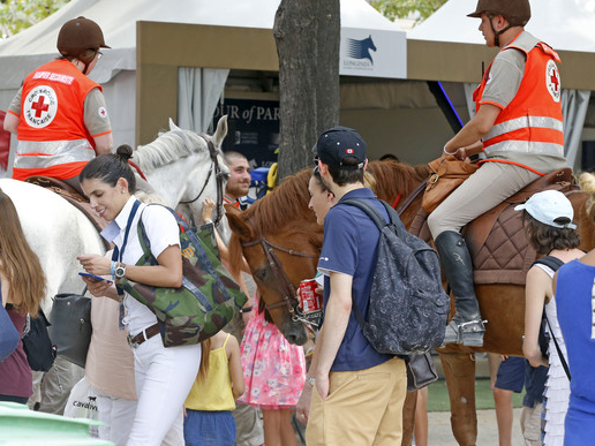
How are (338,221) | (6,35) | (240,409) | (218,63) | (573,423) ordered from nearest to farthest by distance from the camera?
(573,423) → (338,221) → (240,409) → (218,63) → (6,35)

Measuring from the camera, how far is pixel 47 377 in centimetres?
1518

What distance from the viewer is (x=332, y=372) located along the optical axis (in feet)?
28.7

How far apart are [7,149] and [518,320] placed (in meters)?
11.5

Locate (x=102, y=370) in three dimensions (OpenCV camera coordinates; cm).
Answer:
(-93, 70, 1020)

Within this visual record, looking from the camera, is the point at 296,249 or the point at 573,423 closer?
the point at 573,423

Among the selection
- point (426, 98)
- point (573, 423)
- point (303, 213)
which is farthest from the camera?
point (426, 98)

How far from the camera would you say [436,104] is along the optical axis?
98.9 feet

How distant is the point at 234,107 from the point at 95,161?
18488 millimetres

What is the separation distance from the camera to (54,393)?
15097 mm

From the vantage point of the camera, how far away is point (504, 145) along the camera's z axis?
12.1 m

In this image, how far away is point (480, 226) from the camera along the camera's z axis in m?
12.2

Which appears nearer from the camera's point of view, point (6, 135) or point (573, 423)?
point (573, 423)

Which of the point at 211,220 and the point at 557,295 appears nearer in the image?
the point at 557,295

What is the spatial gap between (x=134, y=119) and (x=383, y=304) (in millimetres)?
13128

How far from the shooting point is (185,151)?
51.0 feet

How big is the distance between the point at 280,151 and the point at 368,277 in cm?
836

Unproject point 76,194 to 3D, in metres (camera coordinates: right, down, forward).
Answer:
(-1.45, -0.19, 14.15)

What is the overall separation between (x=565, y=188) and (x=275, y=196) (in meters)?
1.84

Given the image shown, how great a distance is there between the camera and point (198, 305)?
9417mm

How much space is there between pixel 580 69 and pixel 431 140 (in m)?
8.88

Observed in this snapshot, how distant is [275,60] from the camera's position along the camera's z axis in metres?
22.3

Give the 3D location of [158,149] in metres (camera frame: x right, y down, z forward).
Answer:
(-0.99, -0.53, 15.33)
